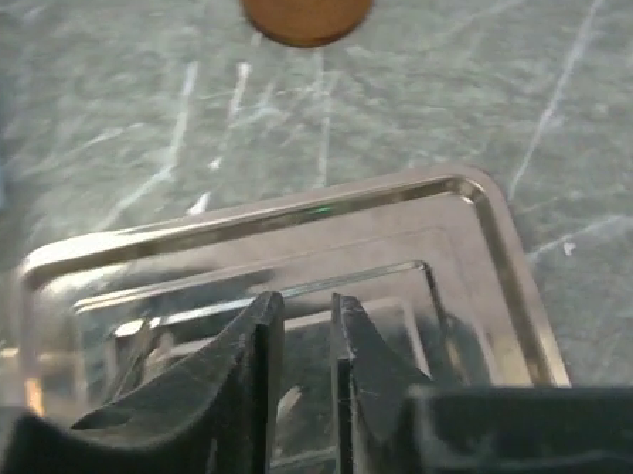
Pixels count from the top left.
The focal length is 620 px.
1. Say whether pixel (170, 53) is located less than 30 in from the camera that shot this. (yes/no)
yes
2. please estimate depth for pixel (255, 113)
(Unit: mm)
Approximately 465 mm.
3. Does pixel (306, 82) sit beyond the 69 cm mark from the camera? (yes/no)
no
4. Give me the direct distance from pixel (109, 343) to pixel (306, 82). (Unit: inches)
~9.4 in
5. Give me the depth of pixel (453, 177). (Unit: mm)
438 mm.
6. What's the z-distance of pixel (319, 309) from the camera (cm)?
Depth: 41.4 cm.
